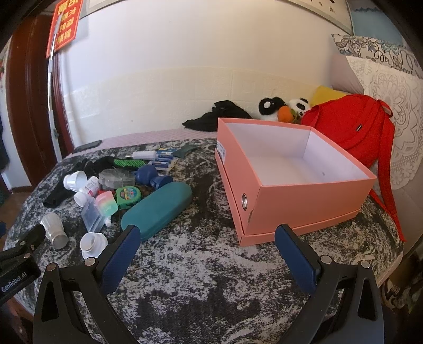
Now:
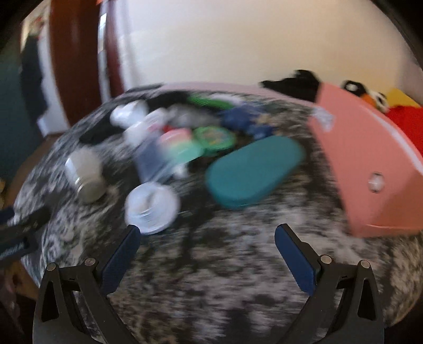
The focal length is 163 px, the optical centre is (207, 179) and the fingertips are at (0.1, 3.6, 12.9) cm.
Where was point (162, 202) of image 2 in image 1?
[97, 242]
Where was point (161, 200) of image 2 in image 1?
[97, 241]
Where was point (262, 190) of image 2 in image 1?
[152, 227]
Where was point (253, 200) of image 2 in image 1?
[148, 234]
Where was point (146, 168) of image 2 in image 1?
[87, 223]
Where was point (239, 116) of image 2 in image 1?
[145, 173]
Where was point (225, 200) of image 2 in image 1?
[131, 235]
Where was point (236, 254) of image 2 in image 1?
[140, 267]
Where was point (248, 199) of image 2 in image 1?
[143, 234]
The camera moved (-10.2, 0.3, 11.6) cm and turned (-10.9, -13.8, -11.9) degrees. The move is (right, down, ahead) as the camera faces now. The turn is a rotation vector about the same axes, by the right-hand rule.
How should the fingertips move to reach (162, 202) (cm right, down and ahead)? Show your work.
In image 1: (97, 242)
Lens distortion: too large to triangulate
Estimated depth ≈ 16.6 cm
Right of the camera ≈ -4.8 cm
Down from the camera ≈ 2.4 cm
Offset = (right, down, depth) - fingertips = (-4.8, 2.4, 16.6) - (0.1, 3.6, 12.9) = (-4.9, -1.2, 3.7) cm
Would the fingertips close on that exact spot? no
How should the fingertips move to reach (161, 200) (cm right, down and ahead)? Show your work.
In image 1: (97, 241)
Lens distortion: too large to triangulate
Estimated depth ≈ 16.6 cm
Right of the camera = (x - centre x) * depth / focal length = (161 - 207) * 16.6 / 163 = -4.7 cm
Down from the camera = (y - centre y) * depth / focal length = (200 - 179) * 16.6 / 163 = 2.1 cm
Offset = (right, down, depth) - fingertips = (-4.7, 2.1, 16.6) - (0.1, 3.6, 12.9) = (-4.8, -1.5, 3.7) cm
Would the fingertips close on that exact spot? no
